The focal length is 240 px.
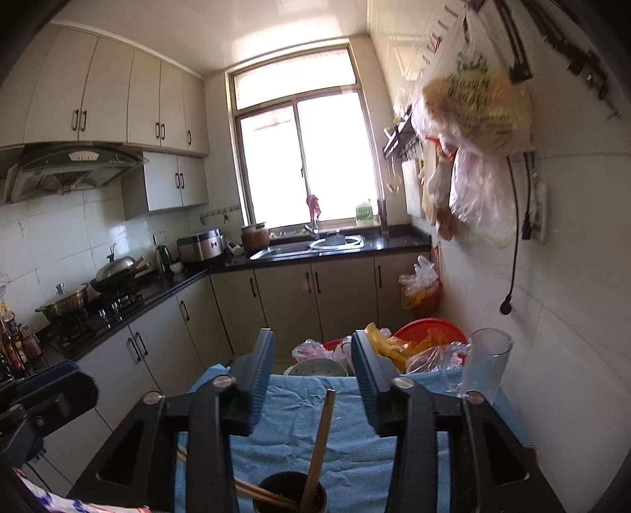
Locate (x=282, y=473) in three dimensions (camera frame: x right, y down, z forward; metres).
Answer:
(-0.034, 0.234, 0.210)

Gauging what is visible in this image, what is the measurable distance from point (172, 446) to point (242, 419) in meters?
0.03

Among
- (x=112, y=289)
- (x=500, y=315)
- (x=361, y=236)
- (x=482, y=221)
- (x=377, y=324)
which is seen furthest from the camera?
(x=361, y=236)

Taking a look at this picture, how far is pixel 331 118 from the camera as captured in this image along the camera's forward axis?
5.580 ft

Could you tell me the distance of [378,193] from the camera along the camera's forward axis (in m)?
1.71

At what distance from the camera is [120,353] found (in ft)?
2.62

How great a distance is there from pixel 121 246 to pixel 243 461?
1.69 m

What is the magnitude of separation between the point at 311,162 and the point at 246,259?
37.58 inches

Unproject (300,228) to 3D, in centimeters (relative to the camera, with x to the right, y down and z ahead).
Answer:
(-9.4, -37.8, 203.1)

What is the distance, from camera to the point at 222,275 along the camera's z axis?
155.7cm

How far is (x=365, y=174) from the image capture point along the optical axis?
1.79m

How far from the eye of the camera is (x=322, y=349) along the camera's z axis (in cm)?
89.5

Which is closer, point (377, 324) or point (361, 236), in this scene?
point (377, 324)

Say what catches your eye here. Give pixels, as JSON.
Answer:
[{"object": "clear glass mug", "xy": [484, 364]}]

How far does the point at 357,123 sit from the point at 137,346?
2123mm

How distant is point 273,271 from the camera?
1474 millimetres

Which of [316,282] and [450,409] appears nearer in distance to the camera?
[450,409]

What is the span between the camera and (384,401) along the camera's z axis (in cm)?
7.2
